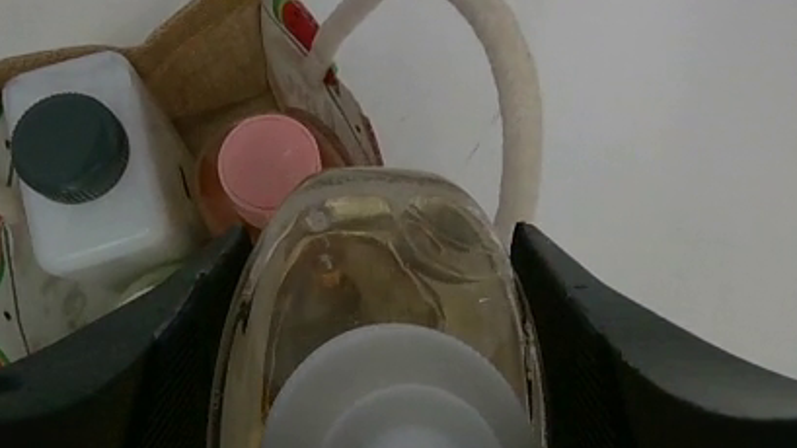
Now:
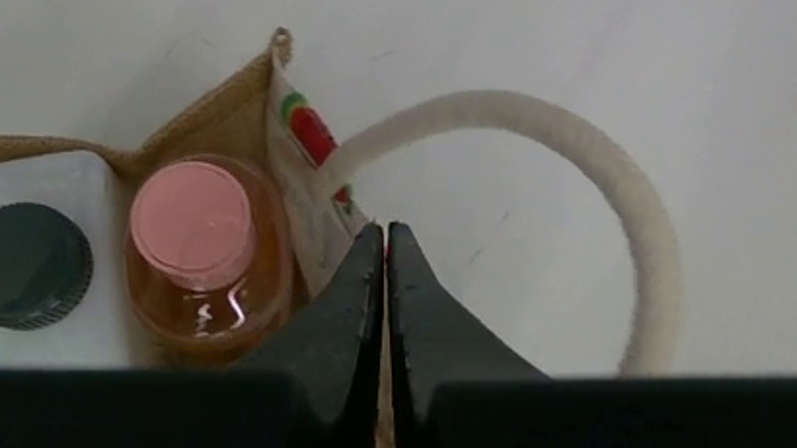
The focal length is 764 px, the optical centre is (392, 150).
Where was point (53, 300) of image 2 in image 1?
[103, 174]
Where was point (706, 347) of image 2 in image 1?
[690, 206]
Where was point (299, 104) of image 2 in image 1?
out of view
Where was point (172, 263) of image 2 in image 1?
moved
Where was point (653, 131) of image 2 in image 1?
[624, 17]
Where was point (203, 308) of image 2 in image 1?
moved
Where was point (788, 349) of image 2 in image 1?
[765, 201]
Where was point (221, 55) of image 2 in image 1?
out of view
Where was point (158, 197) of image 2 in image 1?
moved
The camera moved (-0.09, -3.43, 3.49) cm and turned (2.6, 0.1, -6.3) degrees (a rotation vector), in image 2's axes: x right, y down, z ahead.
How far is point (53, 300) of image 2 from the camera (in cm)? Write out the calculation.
Match in image 1: (103, 174)
Lens distortion: small
Without the rotation = (103, 174) rotated by (-2.6, -0.1, 6.3) degrees = (98, 177)
Disparity in y = 177 - 300 = -123 px
Pixels from centre = 177 - 150 = 27 px
Depth = (focal length * move down - pixels from centre * move ahead) / disparity = (764 * (-3.43) - 27 * 3.49) / (-123) = (-2620.52 - 94.23) / (-123) = -2714.75 / (-123) = 22.1 cm
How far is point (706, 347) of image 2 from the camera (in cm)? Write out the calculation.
Match in image 1: (690, 206)
Lens distortion: small
Without the rotation = (690, 206) rotated by (-2.6, -0.1, 6.3) degrees = (680, 273)
Disparity in y = 273 - 347 = -74 px
Pixels from centre = 273 - 150 = 123 px
Depth = (focal length * move down - pixels from centre * move ahead) / disparity = (764 * (-3.43) - 123 * 3.49) / (-74) = (-2620.52 - 429.27) / (-74) = -3049.79 / (-74) = 41.2 cm
